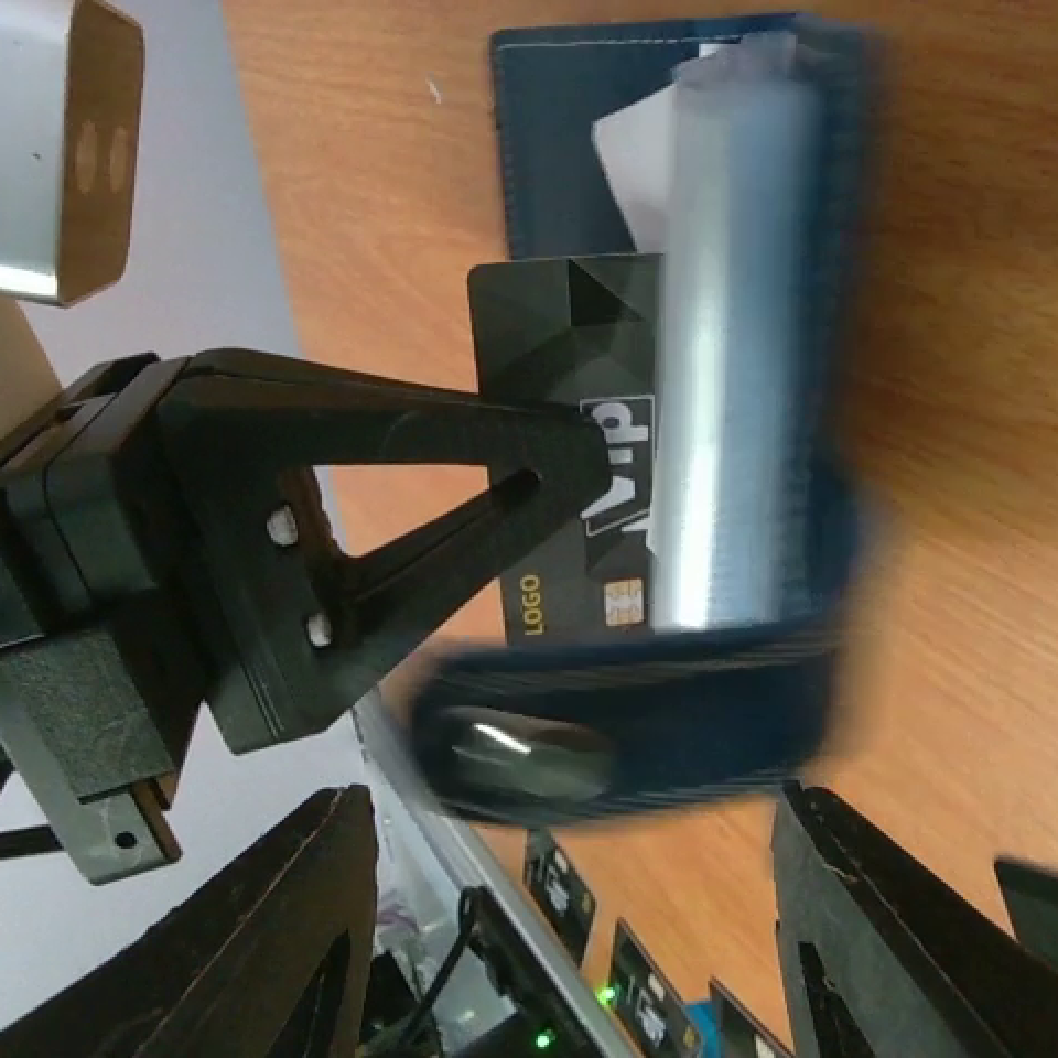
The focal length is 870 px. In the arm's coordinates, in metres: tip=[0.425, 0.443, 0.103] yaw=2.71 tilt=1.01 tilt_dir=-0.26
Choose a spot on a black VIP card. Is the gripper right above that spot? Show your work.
Black VIP card: at (558, 891)
Spot straight below the gripper: (1040, 576)
Gap right in the image ≈ -0.156 m
Gap up in the image ≈ -0.289 m
Image right, in the arm's axes = (cos(yaw), sin(yaw)) = (cos(2.71), sin(2.71)) = (-0.908, 0.418)
Image up, in the arm's axes = (-sin(yaw), cos(yaw)) = (-0.418, -0.908)
Move = gap right × image right + gap up × image up = -0.156 × (-0.908, 0.418) + (-0.289) × (-0.418, -0.908) = (0.262, 0.197) m
Target = tip + move = (0.425, 0.443) + (0.262, 0.197) = (0.687, 0.640) m
Length of the move = √(0.262² + 0.197²) = 0.328 m
Lined up (within 0.02 m)? 0.328 ≥ 0.02, so no
